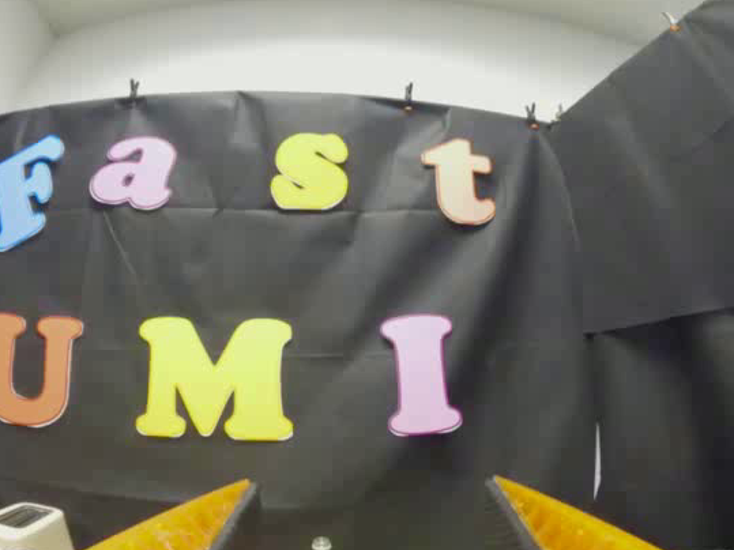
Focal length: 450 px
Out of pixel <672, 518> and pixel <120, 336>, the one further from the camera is pixel <120, 336>.
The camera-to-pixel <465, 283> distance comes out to 1047 mm.
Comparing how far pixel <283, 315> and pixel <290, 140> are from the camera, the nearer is pixel <283, 315>.
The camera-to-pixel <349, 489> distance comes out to 857 mm.
